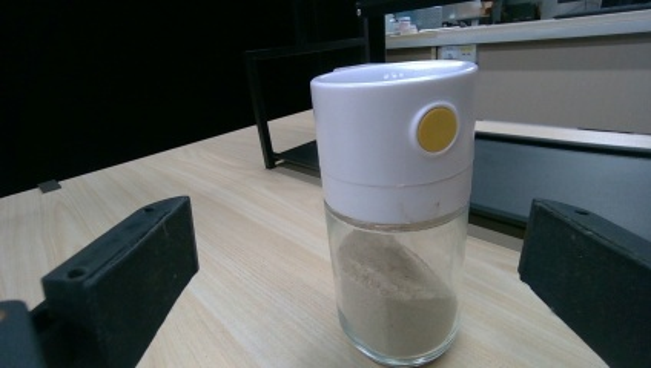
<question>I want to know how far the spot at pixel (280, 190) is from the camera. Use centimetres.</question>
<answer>~35.9 cm</answer>
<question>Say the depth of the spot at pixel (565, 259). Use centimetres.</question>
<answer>~7.9 cm</answer>
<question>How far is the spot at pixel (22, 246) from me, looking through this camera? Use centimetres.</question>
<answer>~30.9 cm</answer>
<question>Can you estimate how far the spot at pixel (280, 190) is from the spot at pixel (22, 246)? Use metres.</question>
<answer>~0.244 m</answer>
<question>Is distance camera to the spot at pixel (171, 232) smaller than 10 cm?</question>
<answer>yes</answer>
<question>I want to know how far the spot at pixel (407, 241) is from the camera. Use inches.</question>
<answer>~4.8 in</answer>
